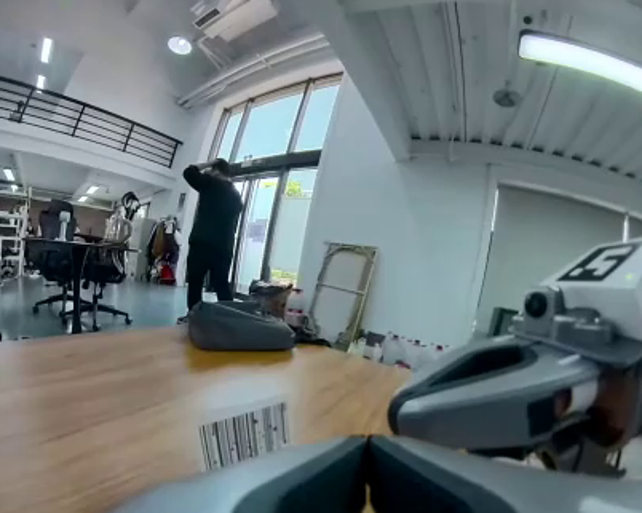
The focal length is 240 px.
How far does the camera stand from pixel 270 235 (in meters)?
3.98

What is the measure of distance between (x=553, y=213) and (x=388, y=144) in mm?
2095

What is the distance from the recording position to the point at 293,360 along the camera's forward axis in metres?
0.66

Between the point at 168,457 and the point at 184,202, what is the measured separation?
5.54 metres

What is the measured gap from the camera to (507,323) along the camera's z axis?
168.7 centimetres

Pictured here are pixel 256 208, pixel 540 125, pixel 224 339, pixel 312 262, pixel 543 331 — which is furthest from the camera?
pixel 256 208

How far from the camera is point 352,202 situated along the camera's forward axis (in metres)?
3.20

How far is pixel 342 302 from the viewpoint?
2906mm

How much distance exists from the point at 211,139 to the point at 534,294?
6136 mm

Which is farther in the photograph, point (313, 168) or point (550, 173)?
point (313, 168)

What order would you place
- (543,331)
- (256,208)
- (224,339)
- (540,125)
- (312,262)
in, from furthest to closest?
1. (256,208)
2. (312,262)
3. (540,125)
4. (224,339)
5. (543,331)

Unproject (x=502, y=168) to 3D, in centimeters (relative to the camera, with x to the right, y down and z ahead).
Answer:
(203.3, -114.7, 239.4)

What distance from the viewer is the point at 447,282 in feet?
8.20

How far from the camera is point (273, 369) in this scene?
56.8 centimetres

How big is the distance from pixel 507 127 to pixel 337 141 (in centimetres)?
216.1

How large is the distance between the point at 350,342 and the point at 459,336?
4.129ft

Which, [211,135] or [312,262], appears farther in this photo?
[211,135]

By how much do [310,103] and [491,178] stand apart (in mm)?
3193

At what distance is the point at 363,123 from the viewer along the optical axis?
10.930 feet

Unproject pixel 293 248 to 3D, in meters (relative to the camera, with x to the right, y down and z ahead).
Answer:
(-0.423, -0.126, 3.753)

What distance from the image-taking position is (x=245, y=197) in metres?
4.46

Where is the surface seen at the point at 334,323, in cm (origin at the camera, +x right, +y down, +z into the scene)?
(15.7, 81.6, 288.9)

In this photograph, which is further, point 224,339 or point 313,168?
point 313,168
